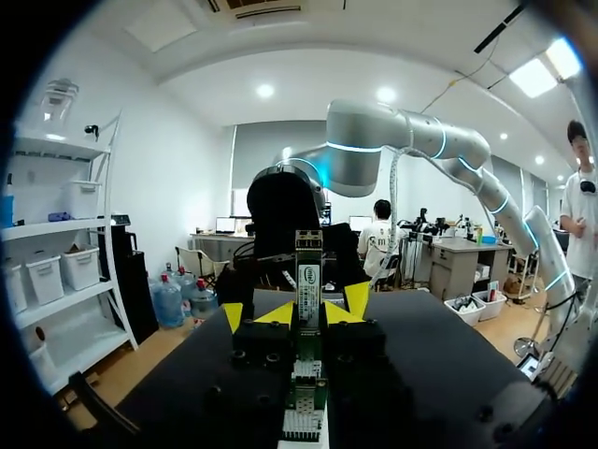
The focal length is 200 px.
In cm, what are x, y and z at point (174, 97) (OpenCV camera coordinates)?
(-168.7, -164.5, 162.2)

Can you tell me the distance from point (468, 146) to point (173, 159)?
268.4cm

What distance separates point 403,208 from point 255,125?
2.836 meters

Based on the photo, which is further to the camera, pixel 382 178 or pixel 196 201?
pixel 382 178

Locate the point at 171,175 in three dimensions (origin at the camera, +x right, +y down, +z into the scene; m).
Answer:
(-1.678, -0.652, 1.922)

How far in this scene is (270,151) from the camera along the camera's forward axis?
3.008 metres

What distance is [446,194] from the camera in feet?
9.000

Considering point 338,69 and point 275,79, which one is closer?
point 338,69

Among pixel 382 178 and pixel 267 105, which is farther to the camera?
pixel 382 178

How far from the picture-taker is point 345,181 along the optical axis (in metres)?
0.313

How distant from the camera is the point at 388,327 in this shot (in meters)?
0.411

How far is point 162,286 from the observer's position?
132.0 cm

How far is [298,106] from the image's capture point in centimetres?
244.1

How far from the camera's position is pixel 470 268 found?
57.76 inches

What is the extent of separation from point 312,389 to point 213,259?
3369 mm

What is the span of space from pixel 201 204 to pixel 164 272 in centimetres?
132.6

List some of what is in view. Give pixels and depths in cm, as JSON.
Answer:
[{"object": "optical module", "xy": [307, 267], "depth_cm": 10.8}]

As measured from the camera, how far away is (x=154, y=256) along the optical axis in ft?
5.502
